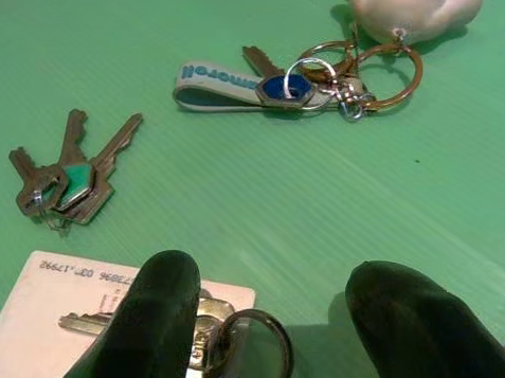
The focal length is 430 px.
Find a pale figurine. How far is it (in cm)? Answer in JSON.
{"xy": [412, 3], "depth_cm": 15.2}
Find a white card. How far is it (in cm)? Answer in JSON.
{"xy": [32, 325], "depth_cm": 13.6}
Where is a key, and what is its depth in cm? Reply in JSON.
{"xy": [211, 342], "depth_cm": 11.7}
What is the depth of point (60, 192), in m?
0.153
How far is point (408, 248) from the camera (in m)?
0.134
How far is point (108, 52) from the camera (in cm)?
19.7
